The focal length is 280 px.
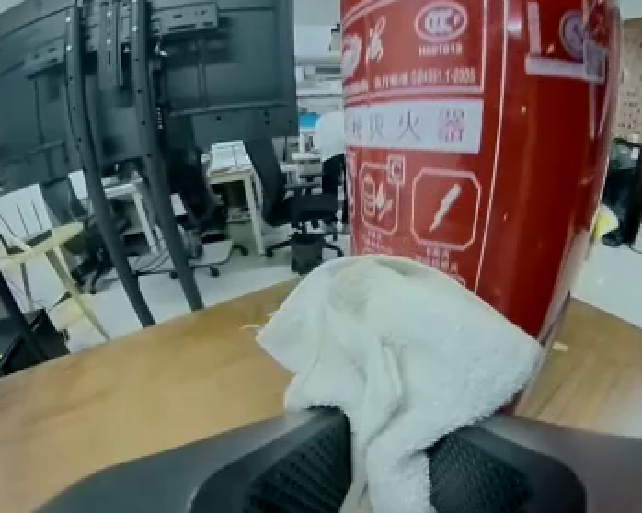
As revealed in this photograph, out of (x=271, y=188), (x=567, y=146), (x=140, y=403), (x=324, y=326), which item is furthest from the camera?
(x=271, y=188)

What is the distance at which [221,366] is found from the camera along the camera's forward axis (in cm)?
35.4

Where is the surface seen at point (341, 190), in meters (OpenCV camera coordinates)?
(0.174, -0.607, 2.511)

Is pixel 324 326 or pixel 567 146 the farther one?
pixel 324 326

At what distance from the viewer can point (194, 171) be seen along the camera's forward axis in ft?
6.276

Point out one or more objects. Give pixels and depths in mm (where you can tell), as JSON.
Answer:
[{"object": "cloth", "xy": [400, 346], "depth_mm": 83}, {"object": "extinguisher", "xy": [482, 72]}]

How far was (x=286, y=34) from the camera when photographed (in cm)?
78.5

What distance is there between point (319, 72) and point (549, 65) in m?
3.648

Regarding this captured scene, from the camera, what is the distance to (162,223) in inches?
32.44

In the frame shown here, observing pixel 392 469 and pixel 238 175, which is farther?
pixel 238 175

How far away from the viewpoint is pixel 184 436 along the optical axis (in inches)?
10.36

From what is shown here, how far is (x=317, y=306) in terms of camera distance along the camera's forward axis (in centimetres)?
10.3

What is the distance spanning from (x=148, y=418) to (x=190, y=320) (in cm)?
18.4

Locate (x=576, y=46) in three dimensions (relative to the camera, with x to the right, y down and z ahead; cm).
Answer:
(7.0, -6.3, 4.7)

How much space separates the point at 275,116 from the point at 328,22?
311.2 centimetres

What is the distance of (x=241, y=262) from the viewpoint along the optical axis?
2321mm

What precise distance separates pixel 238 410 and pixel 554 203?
0.336m

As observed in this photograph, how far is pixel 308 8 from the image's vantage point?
270.3cm
